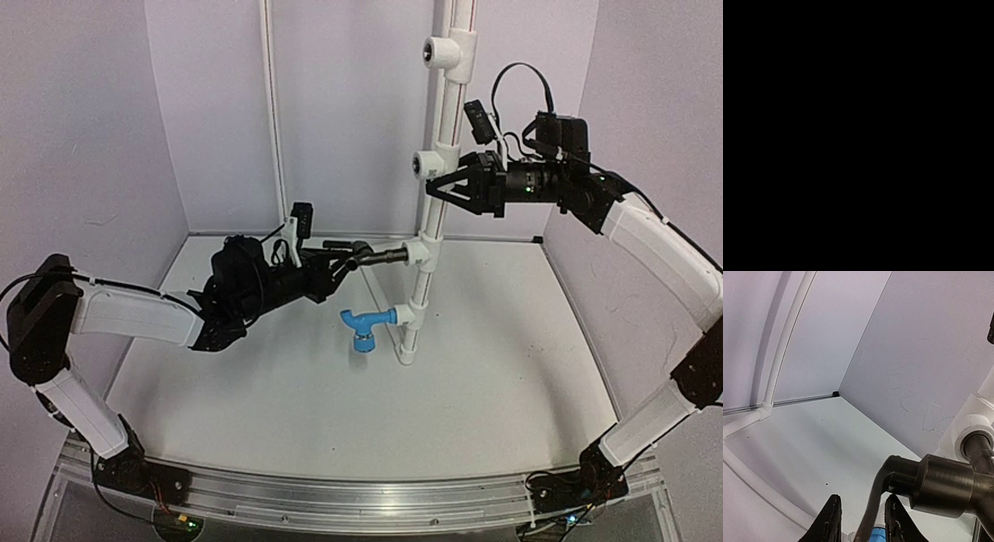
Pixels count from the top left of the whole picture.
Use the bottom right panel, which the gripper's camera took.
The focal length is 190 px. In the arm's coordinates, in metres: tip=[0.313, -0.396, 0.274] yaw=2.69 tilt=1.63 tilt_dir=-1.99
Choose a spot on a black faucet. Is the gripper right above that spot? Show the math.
Black faucet: pixel (955, 483)
Spot straight below the gripper: (866, 500)
Error right in the picture: about 0.033 m
Error up in the picture: about -0.008 m (as if seen from straight overhead; perspective puts the point's pixel above the landing spot)
Picture right, in the arm's axes = (cos(yaw), sin(yaw)) = (cos(2.69), sin(2.69)) = (-0.900, 0.436)
Picture up, in the arm's axes = (-sin(yaw), cos(yaw)) = (-0.436, -0.900)
Move = error right * picture right + error up * picture up = 0.033 * (-0.900, 0.436) + (-0.008) * (-0.436, -0.900) = (-0.026, 0.022) m
Goal = tip + move = (0.313, -0.396) + (-0.026, 0.022) = (0.287, -0.374) m
Length of the move = sqrt((-0.026)^2 + 0.022^2) = 0.034 m
Lined up (within 0.02 m)? 0.034 >= 0.02, so no
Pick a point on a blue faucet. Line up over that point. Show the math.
Blue faucet: pixel (879, 534)
Spot straight below the gripper: (866, 500)
Error right in the picture: about 0.058 m
Error up in the picture: about 0.041 m (as if seen from straight overhead; perspective puts the point's pixel below the landing spot)
Picture right, in the arm's axes = (cos(yaw), sin(yaw)) = (cos(2.69), sin(2.69)) = (-0.900, 0.436)
Picture up, in the arm's axes = (-sin(yaw), cos(yaw)) = (-0.436, -0.900)
Move = error right * picture right + error up * picture up = 0.058 * (-0.900, 0.436) + 0.041 * (-0.436, -0.900) = (-0.070, -0.012) m
Goal = tip + move = (0.313, -0.396) + (-0.070, -0.012) = (0.243, -0.408) m
Length of the move = sqrt((-0.070)^2 + (-0.012)^2) = 0.071 m
Lined up already (within 0.02 m)? 0.071 >= 0.02, so no
